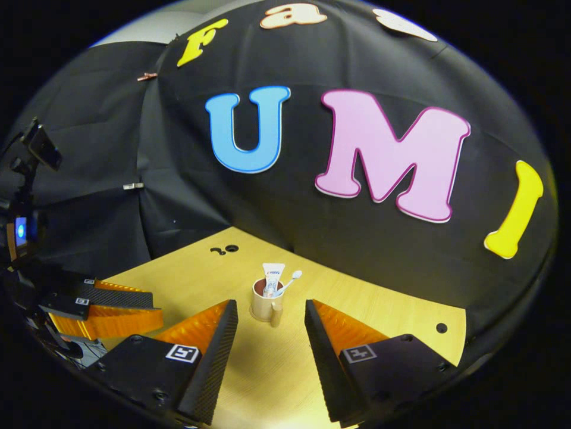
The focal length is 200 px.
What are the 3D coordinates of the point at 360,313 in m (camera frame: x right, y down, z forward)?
(0.222, 0.315, 0.451)

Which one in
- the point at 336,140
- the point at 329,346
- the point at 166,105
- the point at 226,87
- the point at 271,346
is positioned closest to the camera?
the point at 329,346

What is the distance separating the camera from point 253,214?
0.753m

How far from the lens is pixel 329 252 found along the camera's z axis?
62.8 centimetres

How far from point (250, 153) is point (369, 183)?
1.239ft

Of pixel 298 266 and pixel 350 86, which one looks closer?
pixel 350 86

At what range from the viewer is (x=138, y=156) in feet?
2.480

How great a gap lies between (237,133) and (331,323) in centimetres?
64.5

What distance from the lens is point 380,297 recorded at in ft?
1.674

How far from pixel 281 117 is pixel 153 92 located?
0.795 metres

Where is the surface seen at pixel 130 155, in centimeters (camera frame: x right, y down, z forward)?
(-79.2, -35.8, 70.5)

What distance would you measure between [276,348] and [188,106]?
101.1cm

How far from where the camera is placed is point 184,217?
3.040 ft

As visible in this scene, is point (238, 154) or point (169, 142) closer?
point (238, 154)

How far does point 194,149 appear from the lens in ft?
2.410

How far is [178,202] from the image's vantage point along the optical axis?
0.886 meters

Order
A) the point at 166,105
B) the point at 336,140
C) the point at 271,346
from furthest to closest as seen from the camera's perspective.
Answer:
the point at 166,105 → the point at 336,140 → the point at 271,346

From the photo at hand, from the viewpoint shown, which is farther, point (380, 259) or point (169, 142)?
point (169, 142)

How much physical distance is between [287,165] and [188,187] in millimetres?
579

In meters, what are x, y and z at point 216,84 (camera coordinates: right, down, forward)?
(-0.238, -0.549, 0.516)

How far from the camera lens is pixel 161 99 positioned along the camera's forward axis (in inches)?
26.65

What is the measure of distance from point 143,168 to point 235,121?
2.123 ft

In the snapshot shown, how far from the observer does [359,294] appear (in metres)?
0.529
